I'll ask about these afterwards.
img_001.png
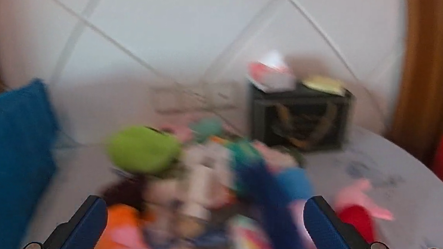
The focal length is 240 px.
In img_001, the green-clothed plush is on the left.
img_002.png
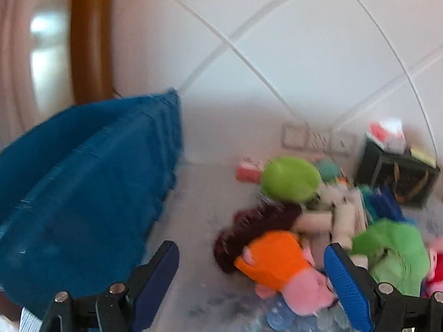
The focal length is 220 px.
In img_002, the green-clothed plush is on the right.
